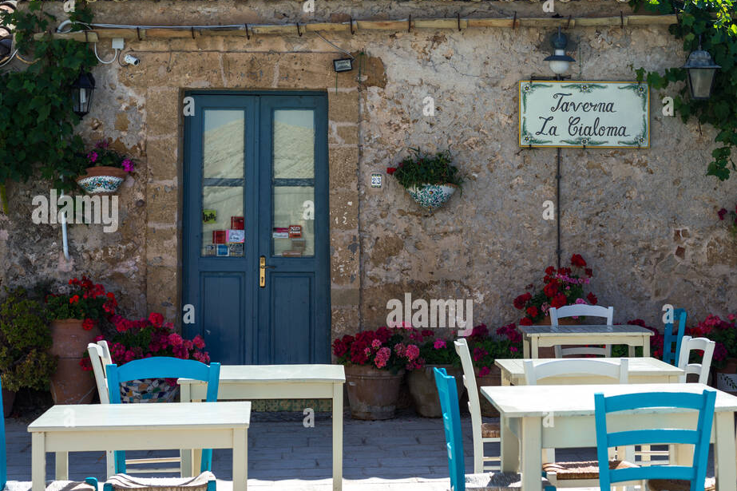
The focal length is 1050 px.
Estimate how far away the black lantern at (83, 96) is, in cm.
814.1
